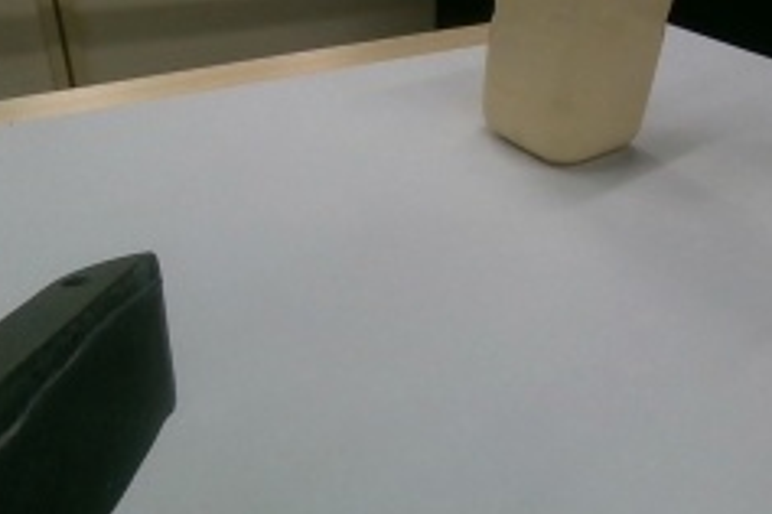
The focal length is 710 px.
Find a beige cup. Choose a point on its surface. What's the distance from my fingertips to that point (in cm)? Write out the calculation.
Where the fingertips would meet: at (494, 278), depth ≈ 11.4 cm
Beige cup: at (574, 47), depth ≈ 38.4 cm
Ahead = object depth - fingertip depth = 38.4 - 11.4 = 27.0 cm
Right of the fingertips ≈ 6.7 cm
Down from the fingertips ≈ -10.8 cm
Distance = √(ahead² + right² + down²) = √(27.0² + 6.7² + (-10.8)²) = 29.8 cm
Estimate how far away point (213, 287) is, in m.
0.301
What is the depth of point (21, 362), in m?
0.062
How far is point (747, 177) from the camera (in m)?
0.436
